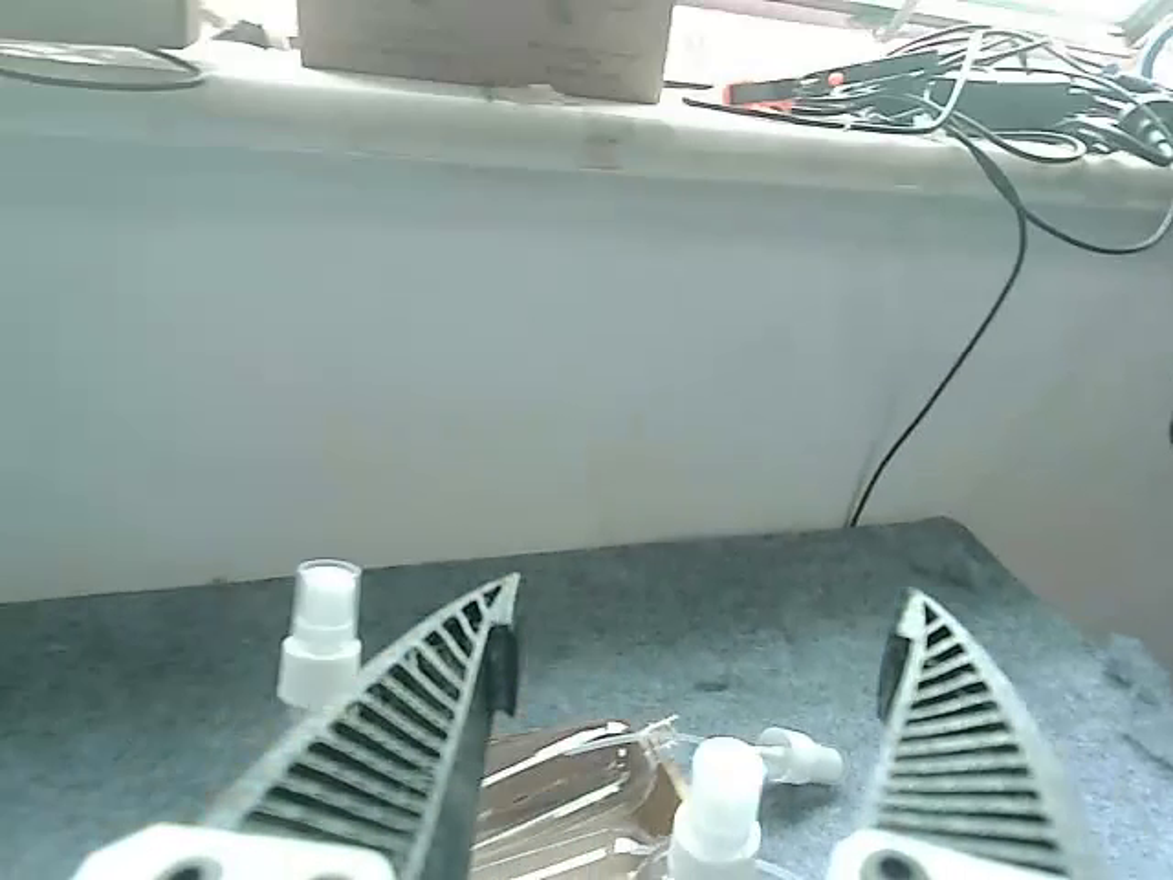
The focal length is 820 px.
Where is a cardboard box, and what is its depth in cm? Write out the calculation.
Pixel: (580, 46)
Opposite edges: (301, 51), (664, 51)
Span in pixels = 664 − 301 = 363 px
Real span ≈ 17.1 cm
Distance from the camera = focal length × real span ÷ span in pixels = 820 × 17.1 ÷ 363 = 38.6 cm
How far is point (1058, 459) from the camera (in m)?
0.630
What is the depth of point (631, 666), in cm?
44.2
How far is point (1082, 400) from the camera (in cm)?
61.2
